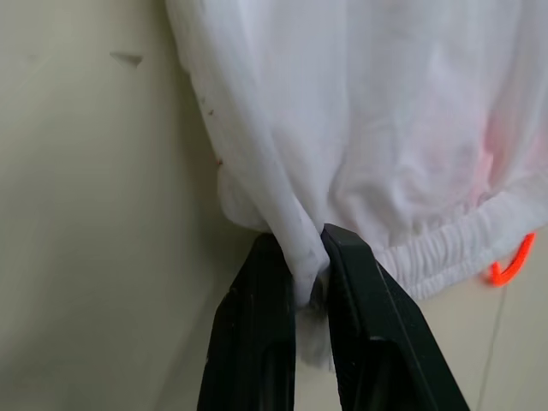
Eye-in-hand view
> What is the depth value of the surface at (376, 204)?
Approx. 10.1 cm
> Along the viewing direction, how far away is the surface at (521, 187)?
Approx. 12.9 cm
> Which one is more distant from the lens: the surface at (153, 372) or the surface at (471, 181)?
The surface at (471, 181)
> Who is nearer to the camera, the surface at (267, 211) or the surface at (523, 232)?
The surface at (267, 211)
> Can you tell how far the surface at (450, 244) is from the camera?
Approx. 11.4 cm
